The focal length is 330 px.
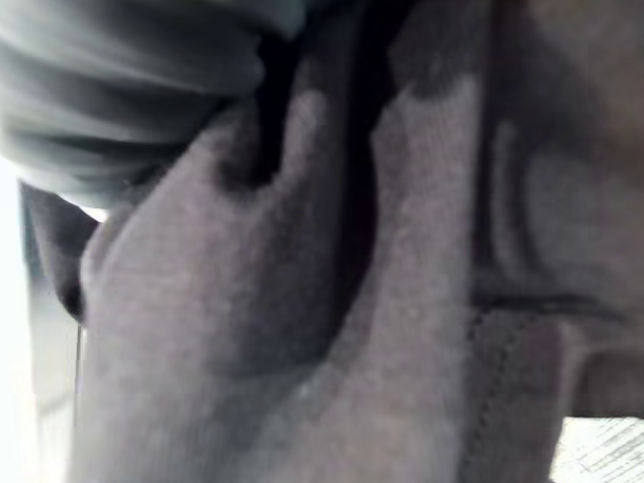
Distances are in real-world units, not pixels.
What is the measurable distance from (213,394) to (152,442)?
0.013 meters

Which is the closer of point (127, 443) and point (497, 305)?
point (127, 443)

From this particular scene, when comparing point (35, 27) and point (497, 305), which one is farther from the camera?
point (497, 305)

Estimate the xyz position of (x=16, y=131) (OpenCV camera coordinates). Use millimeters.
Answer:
(-64, -23, 66)

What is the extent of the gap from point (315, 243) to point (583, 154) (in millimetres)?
77

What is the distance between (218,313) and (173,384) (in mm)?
16

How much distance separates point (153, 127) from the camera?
0.066m

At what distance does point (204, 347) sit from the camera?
65 mm

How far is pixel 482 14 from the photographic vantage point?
0.225 ft

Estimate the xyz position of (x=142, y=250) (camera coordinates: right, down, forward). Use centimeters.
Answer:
(-3.7, 0.2, 6.7)

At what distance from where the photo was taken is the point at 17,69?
0.195 feet

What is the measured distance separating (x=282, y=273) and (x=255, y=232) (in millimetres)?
11

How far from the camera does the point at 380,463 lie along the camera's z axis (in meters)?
0.060

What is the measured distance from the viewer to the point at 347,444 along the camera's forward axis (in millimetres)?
65

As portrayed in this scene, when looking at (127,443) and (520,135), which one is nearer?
(127,443)

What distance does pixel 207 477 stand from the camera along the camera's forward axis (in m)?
0.062

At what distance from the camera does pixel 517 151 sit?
0.085 metres

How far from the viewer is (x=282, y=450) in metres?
0.064

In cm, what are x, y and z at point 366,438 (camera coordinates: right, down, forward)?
(0.8, 3.8, 6.2)
